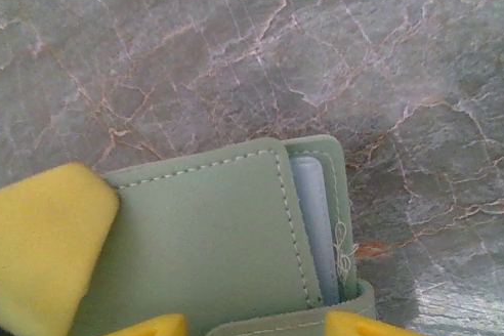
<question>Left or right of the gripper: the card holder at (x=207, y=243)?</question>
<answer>left</answer>
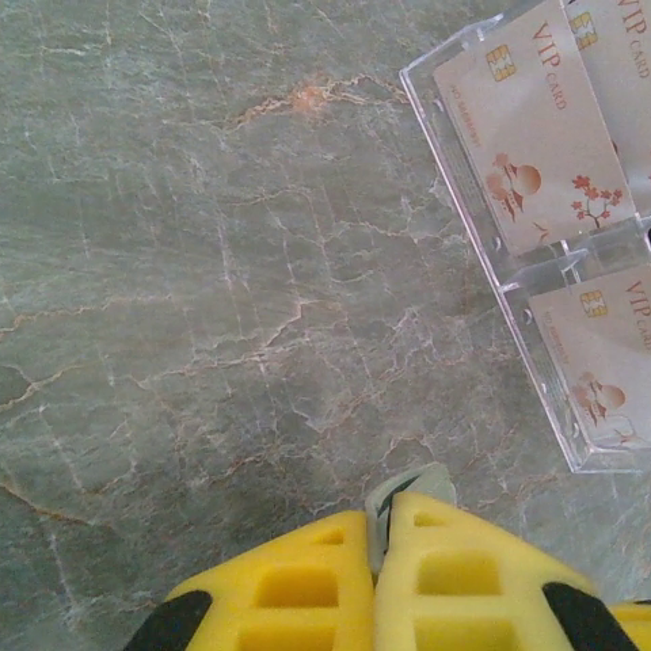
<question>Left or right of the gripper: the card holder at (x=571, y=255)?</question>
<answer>right</answer>
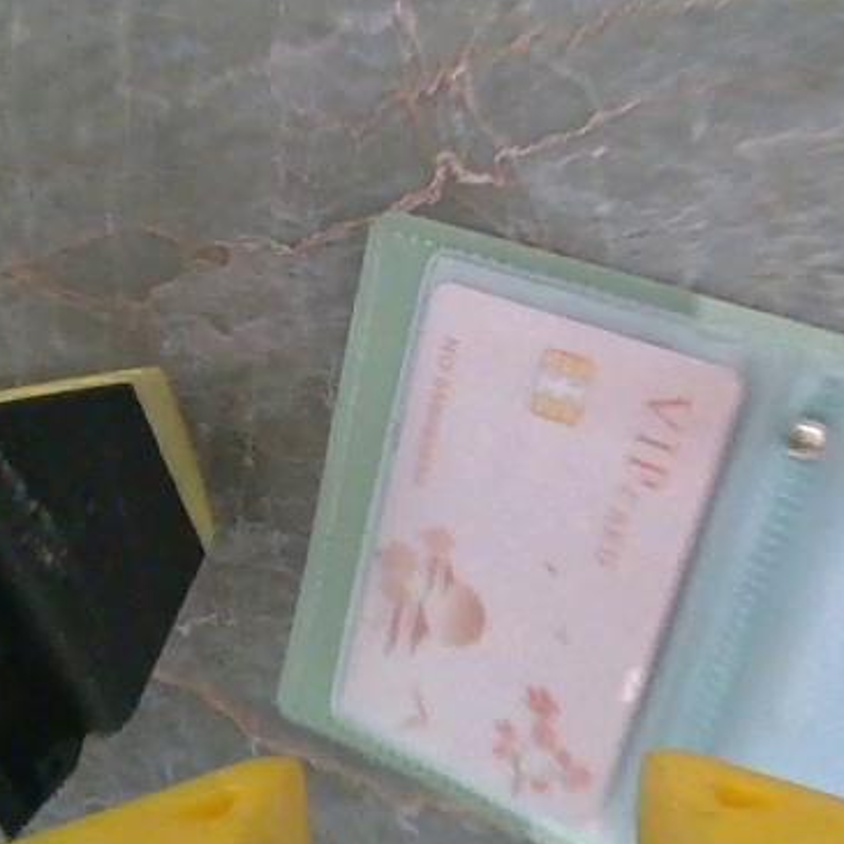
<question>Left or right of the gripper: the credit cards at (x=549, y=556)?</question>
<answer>right</answer>
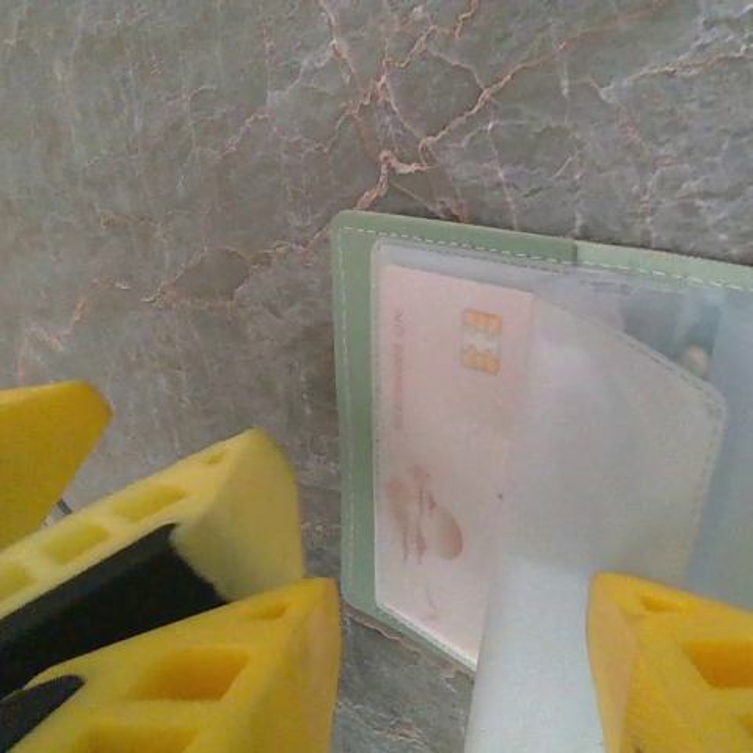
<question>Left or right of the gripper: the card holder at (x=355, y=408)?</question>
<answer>left</answer>
